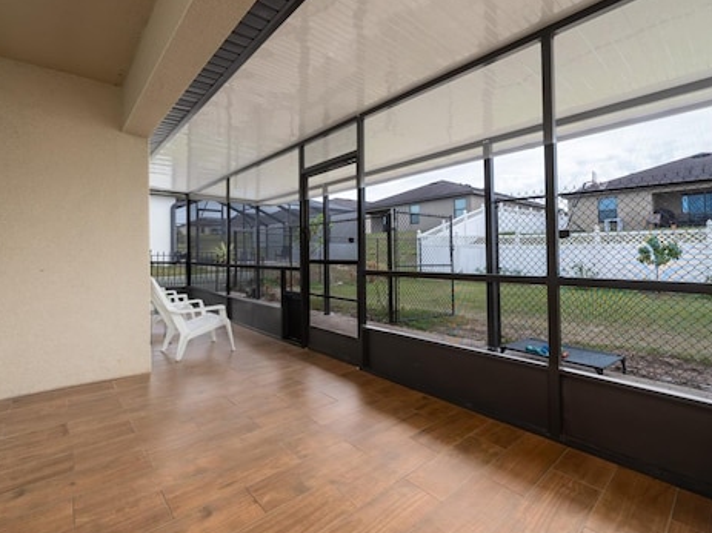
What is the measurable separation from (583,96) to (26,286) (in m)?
5.05

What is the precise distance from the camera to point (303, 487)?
1820mm

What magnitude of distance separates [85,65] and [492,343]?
14.6 ft

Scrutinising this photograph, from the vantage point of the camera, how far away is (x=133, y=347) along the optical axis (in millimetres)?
3281

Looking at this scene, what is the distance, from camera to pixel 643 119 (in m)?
3.24

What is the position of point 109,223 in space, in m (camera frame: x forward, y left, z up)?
(3.12, 2.37, 0.42)

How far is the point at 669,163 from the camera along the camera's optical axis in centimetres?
243

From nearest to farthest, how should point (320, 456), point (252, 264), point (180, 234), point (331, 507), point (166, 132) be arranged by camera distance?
1. point (331, 507)
2. point (320, 456)
3. point (166, 132)
4. point (252, 264)
5. point (180, 234)

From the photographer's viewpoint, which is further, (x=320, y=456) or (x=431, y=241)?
(x=431, y=241)

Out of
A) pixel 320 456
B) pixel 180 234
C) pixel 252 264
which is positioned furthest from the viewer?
pixel 180 234

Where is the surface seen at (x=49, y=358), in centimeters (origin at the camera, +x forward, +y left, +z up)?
(287, 268, -79)

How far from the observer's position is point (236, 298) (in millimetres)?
5800

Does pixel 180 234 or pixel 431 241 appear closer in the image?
pixel 431 241

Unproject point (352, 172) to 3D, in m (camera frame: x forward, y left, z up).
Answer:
(3.78, 0.06, 1.05)

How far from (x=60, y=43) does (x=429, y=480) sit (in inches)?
155

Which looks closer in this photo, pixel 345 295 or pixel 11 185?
pixel 11 185

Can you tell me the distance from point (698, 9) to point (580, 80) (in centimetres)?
75

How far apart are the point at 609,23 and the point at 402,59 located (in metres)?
1.30

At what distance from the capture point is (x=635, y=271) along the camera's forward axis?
223 centimetres

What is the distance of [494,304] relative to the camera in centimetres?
333

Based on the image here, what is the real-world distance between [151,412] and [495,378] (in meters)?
2.53

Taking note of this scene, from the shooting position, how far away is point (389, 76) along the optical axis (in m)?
2.89

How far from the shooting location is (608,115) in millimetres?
3393
